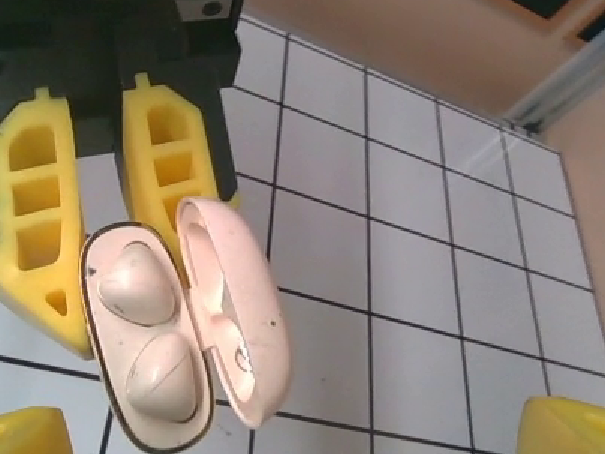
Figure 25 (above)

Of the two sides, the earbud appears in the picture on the left.
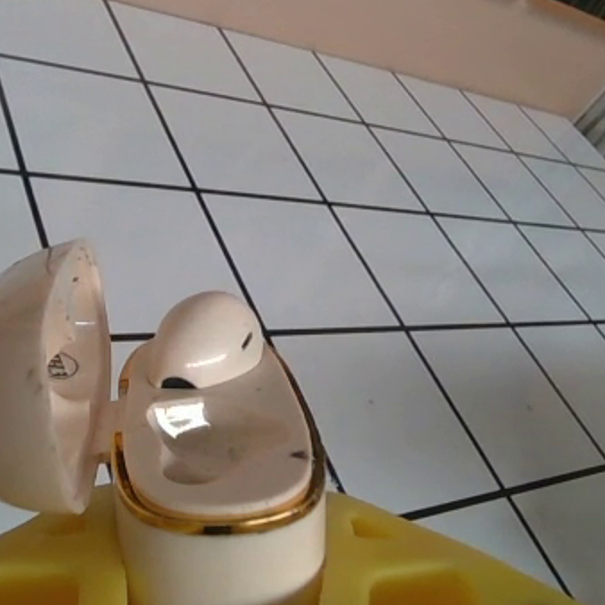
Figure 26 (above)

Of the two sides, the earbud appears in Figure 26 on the left.
